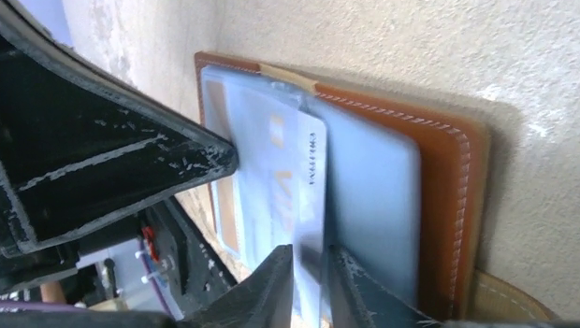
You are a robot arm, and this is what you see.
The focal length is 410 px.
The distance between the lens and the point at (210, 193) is 0.25 meters.
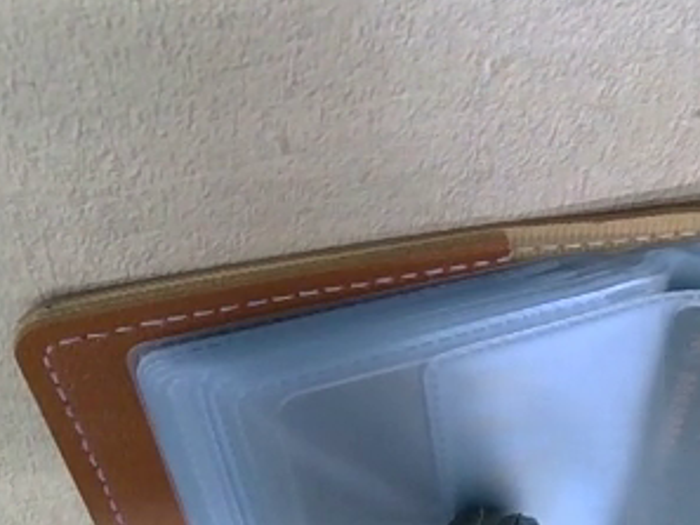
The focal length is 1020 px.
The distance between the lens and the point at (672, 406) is 0.13 meters.
